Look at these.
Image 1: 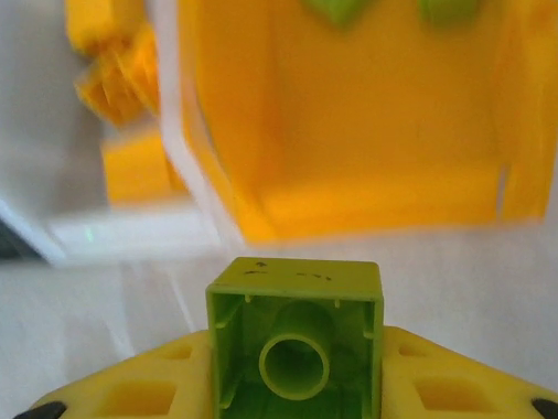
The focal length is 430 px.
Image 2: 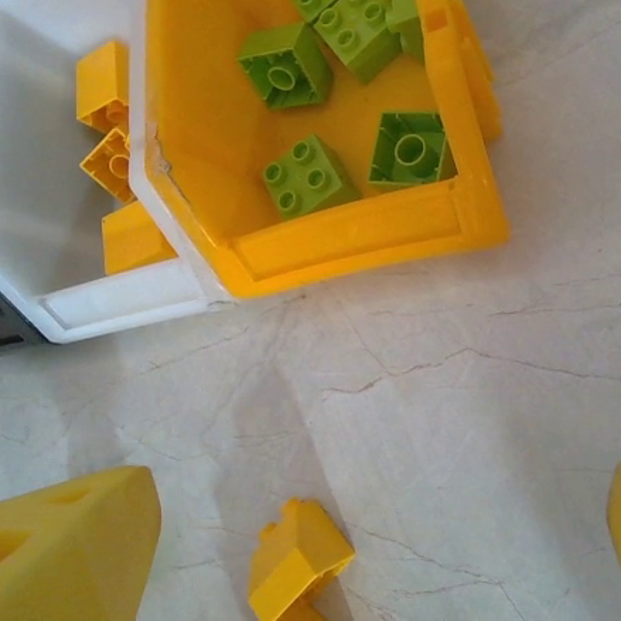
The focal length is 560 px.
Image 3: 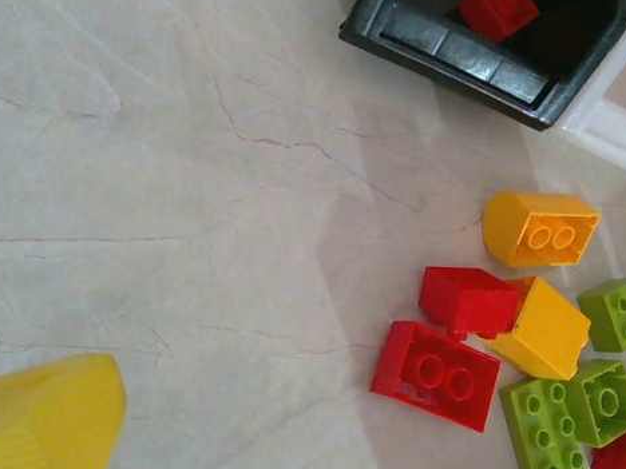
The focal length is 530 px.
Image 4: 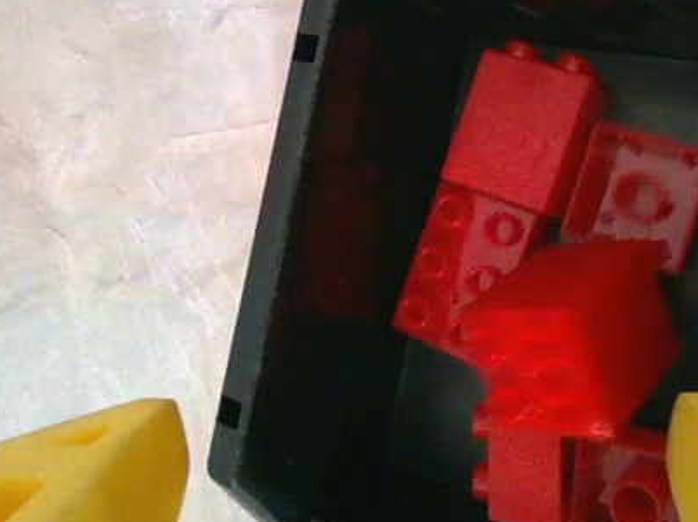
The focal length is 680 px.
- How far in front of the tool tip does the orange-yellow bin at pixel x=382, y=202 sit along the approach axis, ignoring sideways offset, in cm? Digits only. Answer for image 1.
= 8
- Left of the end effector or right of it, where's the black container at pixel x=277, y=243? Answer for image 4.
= left
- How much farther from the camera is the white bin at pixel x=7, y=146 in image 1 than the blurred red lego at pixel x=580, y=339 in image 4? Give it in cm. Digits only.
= 7
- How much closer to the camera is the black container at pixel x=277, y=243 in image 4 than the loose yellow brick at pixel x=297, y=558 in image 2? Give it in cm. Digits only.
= 4
